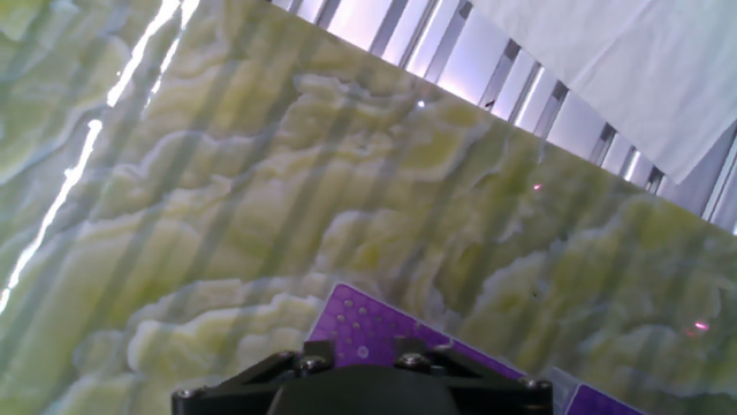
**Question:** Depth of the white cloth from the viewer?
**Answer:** Somewhere near 34.4 centimeters.

